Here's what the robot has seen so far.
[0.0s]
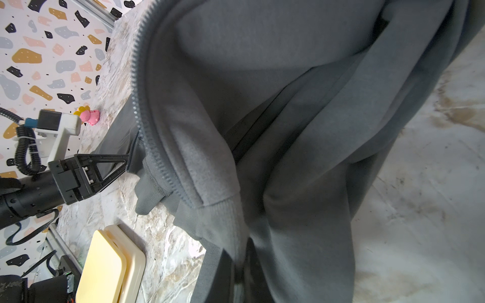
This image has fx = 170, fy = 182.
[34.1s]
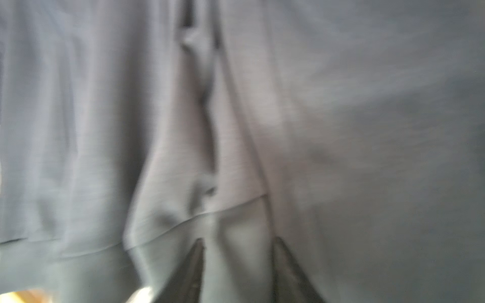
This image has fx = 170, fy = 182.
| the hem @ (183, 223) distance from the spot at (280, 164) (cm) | 7.0 |
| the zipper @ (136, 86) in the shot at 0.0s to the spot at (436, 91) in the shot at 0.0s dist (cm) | 20.9 |
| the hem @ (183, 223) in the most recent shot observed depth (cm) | 10.6 |
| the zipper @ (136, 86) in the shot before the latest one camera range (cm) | 6.6 |
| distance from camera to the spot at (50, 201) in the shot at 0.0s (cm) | 25.9 |
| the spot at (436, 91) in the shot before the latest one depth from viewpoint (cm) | 13.5 |
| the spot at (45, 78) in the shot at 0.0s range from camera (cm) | 55.1 |
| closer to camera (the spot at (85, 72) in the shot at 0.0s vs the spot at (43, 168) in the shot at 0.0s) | spot at (43, 168) in the shot at 0.0s |
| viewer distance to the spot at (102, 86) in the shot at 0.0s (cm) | 56.8 |
